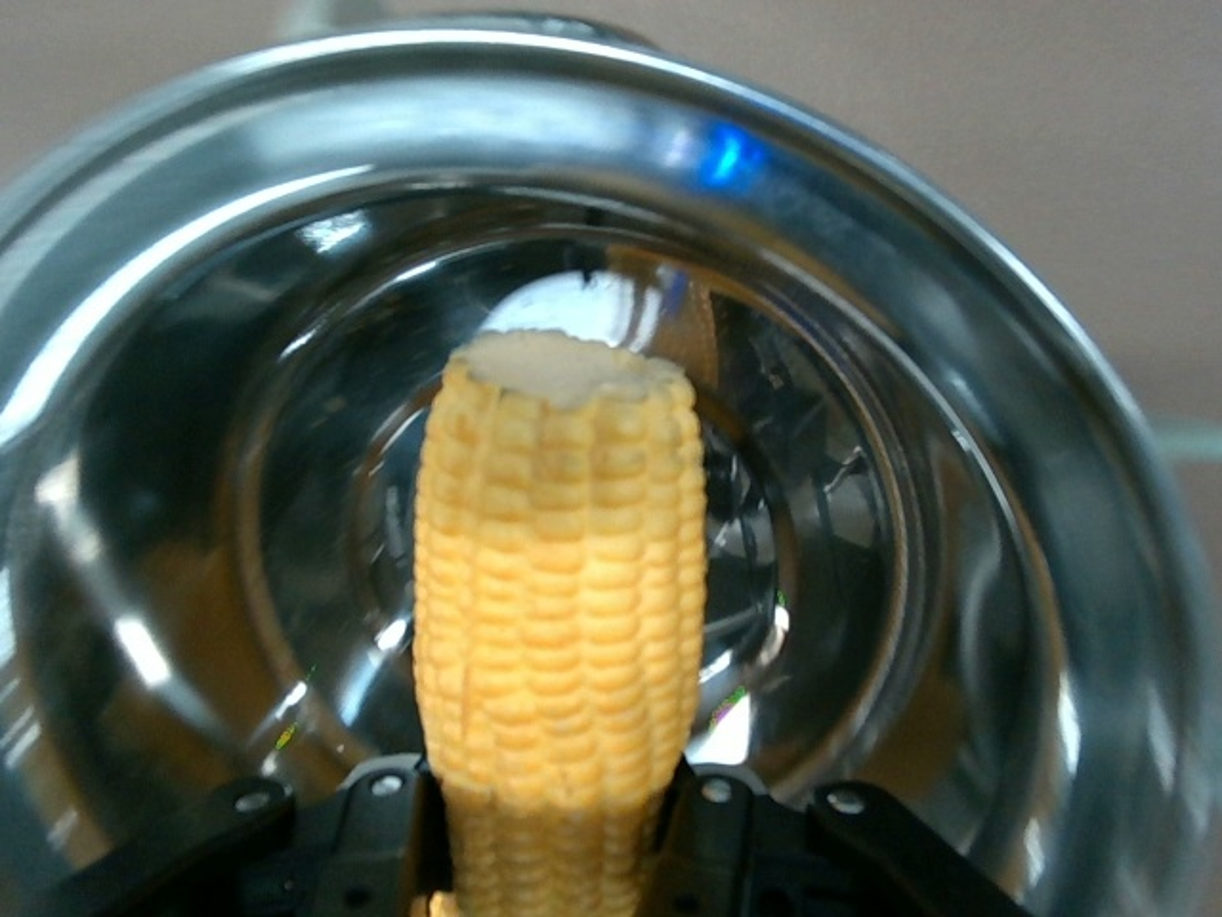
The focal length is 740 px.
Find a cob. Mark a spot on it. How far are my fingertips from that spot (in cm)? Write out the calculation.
Where the fingertips would meet: pixel (567, 730), depth ≈ 16.4 cm
Cob: pixel (562, 476), depth ≈ 10.4 cm
Ahead = object depth - fingertip depth = 10.4 - 16.4 = -6.0 cm
Right of the fingertips ≈ 0.3 cm
Down from the fingertips ≈ -5.8 cm
Total distance = √(ahead² + right² + down²) = √((-6.0)² + 0.3² + (-5.8)²) = 8.4 cm
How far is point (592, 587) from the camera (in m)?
0.107
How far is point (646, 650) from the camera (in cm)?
11.2
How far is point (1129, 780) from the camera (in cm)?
13.2
